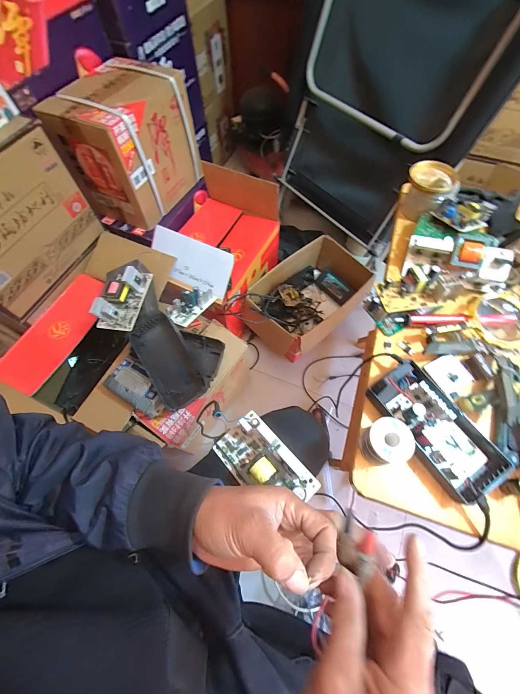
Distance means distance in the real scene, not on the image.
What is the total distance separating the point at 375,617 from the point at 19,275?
3.064 feet

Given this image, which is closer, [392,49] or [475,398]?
[475,398]

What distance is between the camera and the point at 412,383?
16.94 inches

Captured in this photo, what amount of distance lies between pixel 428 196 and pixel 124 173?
0.700 meters

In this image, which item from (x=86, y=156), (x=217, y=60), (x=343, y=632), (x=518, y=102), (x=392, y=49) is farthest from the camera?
(x=217, y=60)

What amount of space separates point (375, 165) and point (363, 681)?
107.7 cm

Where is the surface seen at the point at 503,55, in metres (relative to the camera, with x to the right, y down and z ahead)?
(0.488, -0.583, 0.580)

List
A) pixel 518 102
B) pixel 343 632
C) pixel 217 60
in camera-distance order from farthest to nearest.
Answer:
1. pixel 217 60
2. pixel 518 102
3. pixel 343 632

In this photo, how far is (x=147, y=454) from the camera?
0.988 feet

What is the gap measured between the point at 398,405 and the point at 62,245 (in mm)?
904

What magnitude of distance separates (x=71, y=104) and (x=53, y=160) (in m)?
0.129

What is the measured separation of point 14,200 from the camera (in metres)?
0.650

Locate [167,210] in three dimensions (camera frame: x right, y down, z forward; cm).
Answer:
(-29.6, -44.0, 93.0)

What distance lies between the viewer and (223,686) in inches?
15.02

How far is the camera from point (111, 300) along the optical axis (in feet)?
2.338

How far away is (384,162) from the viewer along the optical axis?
859mm

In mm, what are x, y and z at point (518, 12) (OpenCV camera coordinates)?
(493, -637, 551)

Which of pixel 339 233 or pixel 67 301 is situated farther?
pixel 339 233

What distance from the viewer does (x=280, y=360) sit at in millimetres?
1065

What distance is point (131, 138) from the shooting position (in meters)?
0.700

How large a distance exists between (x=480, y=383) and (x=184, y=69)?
48.63 inches

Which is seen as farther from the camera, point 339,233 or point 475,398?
point 339,233

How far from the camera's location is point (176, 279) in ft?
2.803
